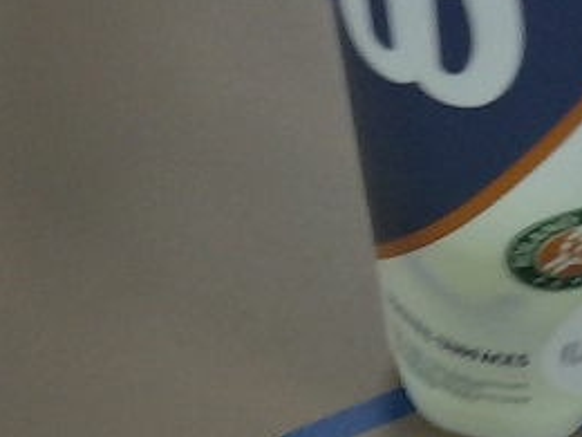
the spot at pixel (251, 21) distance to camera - 426mm
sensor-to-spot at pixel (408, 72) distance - 191mm
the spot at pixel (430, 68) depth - 187mm
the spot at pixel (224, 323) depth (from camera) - 347mm
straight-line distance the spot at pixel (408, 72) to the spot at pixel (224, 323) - 173mm
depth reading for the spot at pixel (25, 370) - 349mm
